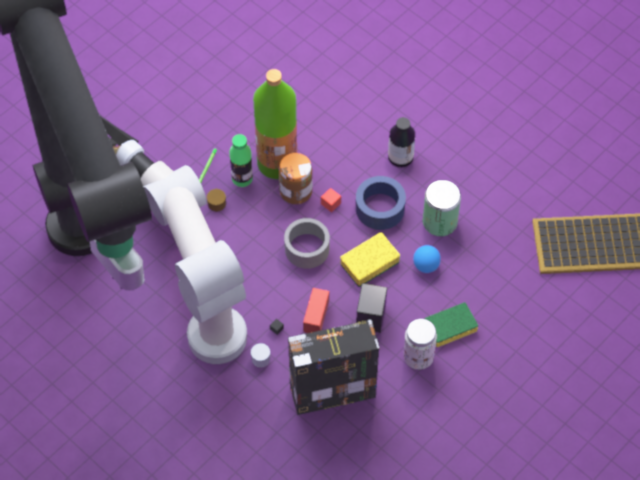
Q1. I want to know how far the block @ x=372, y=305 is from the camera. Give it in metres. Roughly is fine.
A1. 3.2

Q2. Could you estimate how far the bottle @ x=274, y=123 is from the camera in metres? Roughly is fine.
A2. 3.3

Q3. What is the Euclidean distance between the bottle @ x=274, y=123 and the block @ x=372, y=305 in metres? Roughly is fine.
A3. 0.4

